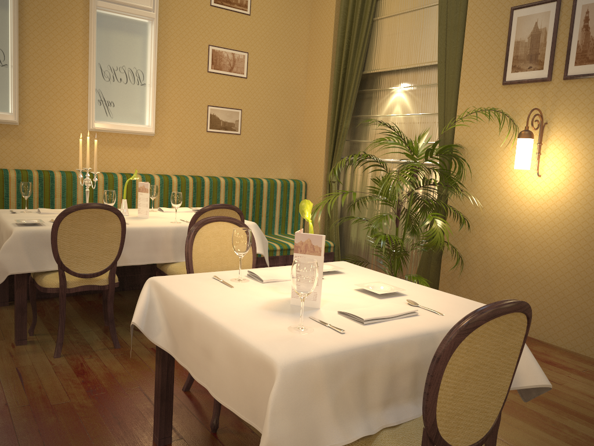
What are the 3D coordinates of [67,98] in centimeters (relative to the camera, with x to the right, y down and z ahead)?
(-220, -119, 492)

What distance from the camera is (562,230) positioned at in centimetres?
390

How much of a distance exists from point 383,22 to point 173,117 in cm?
249

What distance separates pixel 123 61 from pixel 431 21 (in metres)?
3.11

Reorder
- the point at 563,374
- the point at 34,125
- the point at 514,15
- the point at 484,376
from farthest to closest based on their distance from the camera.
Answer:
the point at 34,125, the point at 514,15, the point at 563,374, the point at 484,376

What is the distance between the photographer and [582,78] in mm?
3752

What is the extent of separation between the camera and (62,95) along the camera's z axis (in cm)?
489

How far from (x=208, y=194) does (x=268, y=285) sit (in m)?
3.68

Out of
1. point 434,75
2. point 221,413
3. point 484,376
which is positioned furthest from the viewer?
point 434,75

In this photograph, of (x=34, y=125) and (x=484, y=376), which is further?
(x=34, y=125)

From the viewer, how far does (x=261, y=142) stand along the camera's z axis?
6.23 meters

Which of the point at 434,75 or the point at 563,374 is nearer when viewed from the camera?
the point at 563,374

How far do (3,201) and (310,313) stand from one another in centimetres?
385

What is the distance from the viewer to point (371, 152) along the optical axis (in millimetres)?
5896

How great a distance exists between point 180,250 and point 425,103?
2.97m

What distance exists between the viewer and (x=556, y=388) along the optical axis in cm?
316

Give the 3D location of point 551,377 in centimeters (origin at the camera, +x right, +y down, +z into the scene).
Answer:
(165, 100, 333)

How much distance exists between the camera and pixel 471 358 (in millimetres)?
1413

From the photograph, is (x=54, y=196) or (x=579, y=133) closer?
(x=579, y=133)

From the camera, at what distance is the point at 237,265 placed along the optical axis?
9.40 ft

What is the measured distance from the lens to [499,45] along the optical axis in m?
4.30

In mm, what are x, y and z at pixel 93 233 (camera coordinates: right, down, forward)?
(-1245, 62, 3151)

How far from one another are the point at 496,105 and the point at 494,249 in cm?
121
